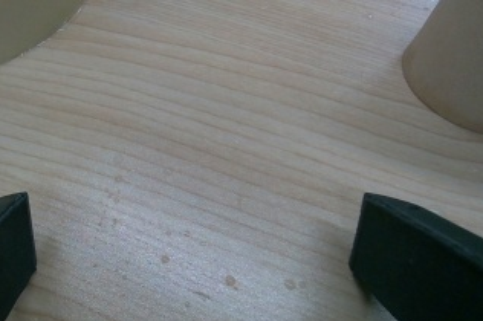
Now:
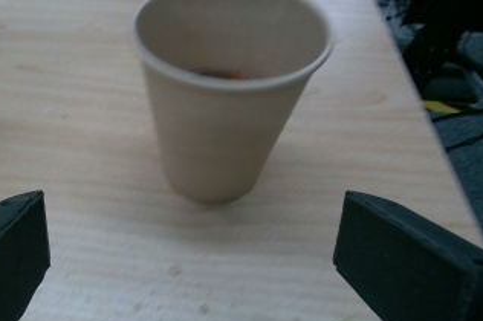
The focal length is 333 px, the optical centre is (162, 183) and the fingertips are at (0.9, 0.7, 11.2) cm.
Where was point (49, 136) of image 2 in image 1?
[238, 3]
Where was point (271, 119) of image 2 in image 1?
out of view
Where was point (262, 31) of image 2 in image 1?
out of view
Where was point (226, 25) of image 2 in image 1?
out of view
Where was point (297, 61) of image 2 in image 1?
out of view
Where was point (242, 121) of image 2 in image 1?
out of view
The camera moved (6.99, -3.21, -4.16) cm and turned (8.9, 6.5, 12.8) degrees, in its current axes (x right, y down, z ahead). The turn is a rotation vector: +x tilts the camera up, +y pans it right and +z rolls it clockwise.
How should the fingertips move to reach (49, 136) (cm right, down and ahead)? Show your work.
Same point in image 1: (238, 3)
Lens distortion: small
Without the rotation = (238, 3) rotated by (-8.9, -6.5, -12.8) degrees = (163, 59)
Disparity in x = 163 - 49 = 114 px
Pixels from centre = 163 - 162 = 1 px
Depth = (focal length × move right - pixels from centre × move ahead) / disparity = (333 × 6.99 - 1 × (-4.16)) / 114 = (2327.67 - (-4.16)) / 114 = 2331.83 / 114 = 20.5 cm
Right of the camera = (x - centre x) × depth / focal length = (49 - 162) × 20.5 / 333 = -7.0 cm
Down from the camera = (y - centre y) × depth / focal length = (136 - 183) × 20.5 / 333 = -2.9 cm
Offset = (right, down, depth) - fingertips = (-7.0, -2.9, 20.5) - (0.9, 0.7, 11.2) = (-7.9, -3.6, 9.3) cm
Is that point where the fingertips would close? no
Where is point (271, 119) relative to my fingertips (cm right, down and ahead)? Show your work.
Same point in image 1: out of view, so can't triangulate
Depth by eye ≈ 12.3 cm
Right of the camera = (x - centre x) × depth / focal length = (271 - 162) × 12.3 / 333 = 4.0 cm
Down from the camera = (y - centre y) × depth / focal length = (119 - 183) × 12.3 / 333 = -2.4 cm
Offset = (right, down, depth) - fingertips = (4.0, -2.4, 12.3) - (0.9, 0.7, 11.2) = (3.1, -3.1, 1.1) cm
Is that point where the fingertips would close? no
